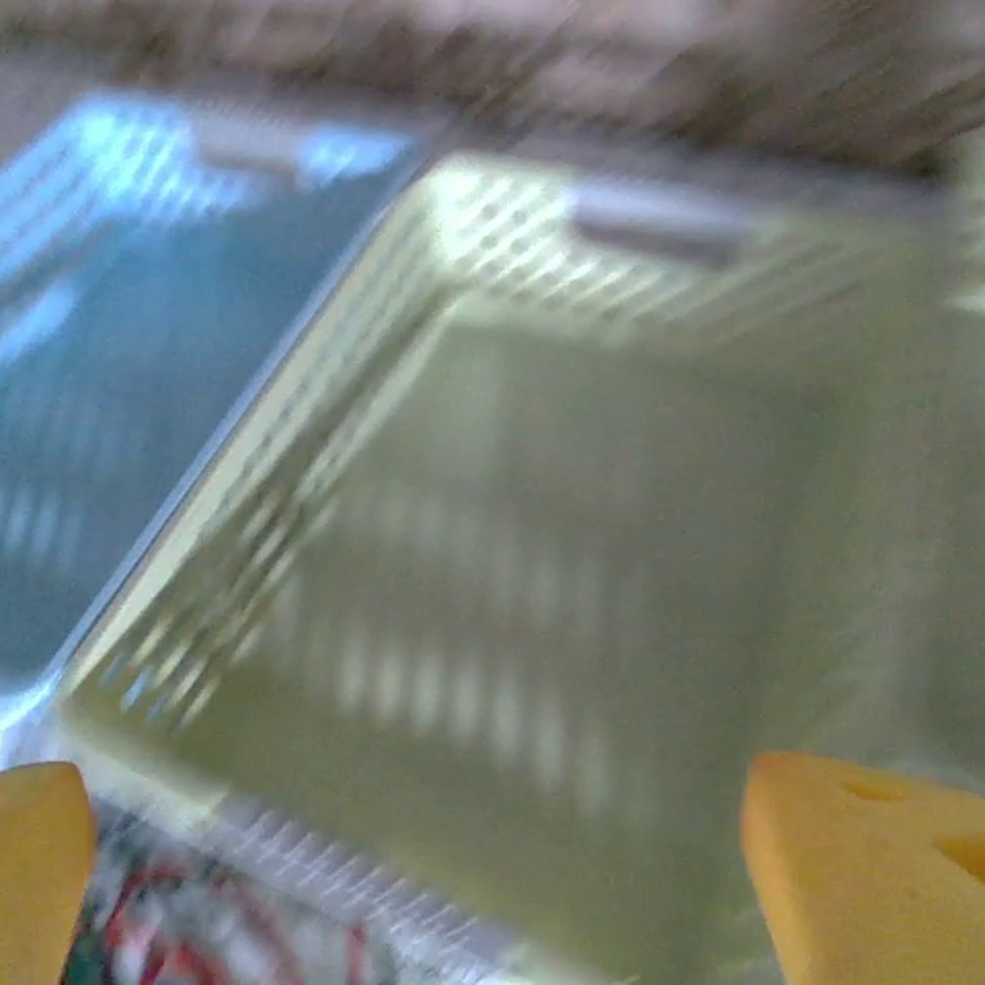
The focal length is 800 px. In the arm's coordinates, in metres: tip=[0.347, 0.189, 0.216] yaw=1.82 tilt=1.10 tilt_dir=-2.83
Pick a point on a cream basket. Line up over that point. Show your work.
Cream basket: at (587, 514)
Where the gripper would land: below the image
Offset right in the image ≈ 0.053 m
Offset up in the image ≈ 0.170 m
Image right, in the arm's axes = (cos(yaw), sin(yaw)) = (cos(1.82), sin(1.82)) = (-0.247, 0.969)
Image up, in the arm's axes = (-sin(yaw), cos(yaw)) = (-0.969, -0.247)
Move = offset right × image right + offset up × image up = 0.053 × (-0.247, 0.969) + 0.170 × (-0.969, -0.247) = (-0.178, 0.009) m
New position = tip + move = (0.347, 0.189) + (-0.178, 0.009) = (0.169, 0.198) m
Length of the move = √((-0.178)² + 0.009²) = 0.178 m
Lined up to begin with (within 0.02 m)? 0.178 ≥ 0.02, so no
